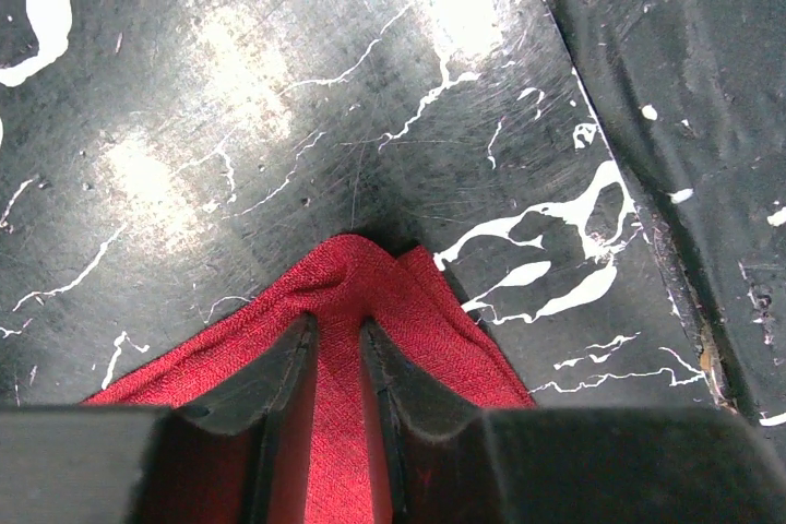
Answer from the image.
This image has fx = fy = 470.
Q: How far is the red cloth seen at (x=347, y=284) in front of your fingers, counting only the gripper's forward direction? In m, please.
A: about 0.007 m
